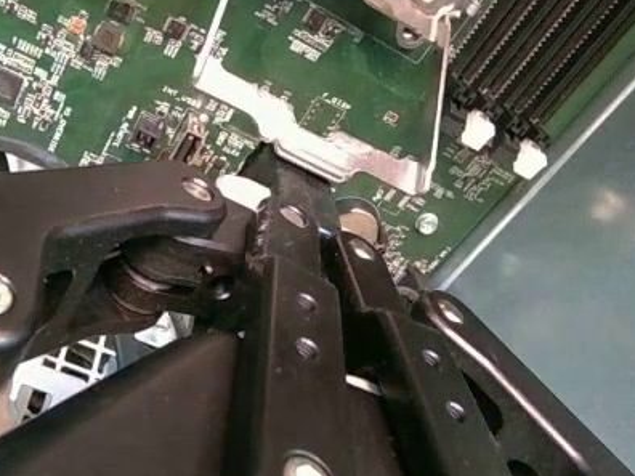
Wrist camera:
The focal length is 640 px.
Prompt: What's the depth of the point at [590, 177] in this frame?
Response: I'd estimate 200 millimeters.

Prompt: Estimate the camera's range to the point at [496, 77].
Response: It's about 195 millimeters away.

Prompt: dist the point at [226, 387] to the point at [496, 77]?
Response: approx 149 millimeters

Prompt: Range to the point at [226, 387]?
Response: It's about 78 millimeters away.

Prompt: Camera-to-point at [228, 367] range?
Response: I'd say 81 millimeters.

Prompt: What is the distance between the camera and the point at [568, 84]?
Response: Estimated at 200 millimeters.

